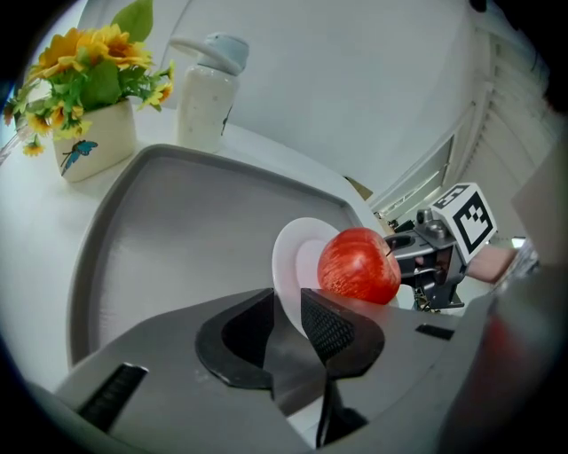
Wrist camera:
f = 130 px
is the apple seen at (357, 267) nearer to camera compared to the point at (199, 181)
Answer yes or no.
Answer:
Yes.
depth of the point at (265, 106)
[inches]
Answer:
About 15.2 in.
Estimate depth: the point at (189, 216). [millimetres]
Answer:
About 106 mm.
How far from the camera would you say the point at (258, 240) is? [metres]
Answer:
About 0.133 m.
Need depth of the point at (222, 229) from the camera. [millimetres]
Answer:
About 119 mm.
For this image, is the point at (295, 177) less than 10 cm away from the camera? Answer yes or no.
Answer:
No.
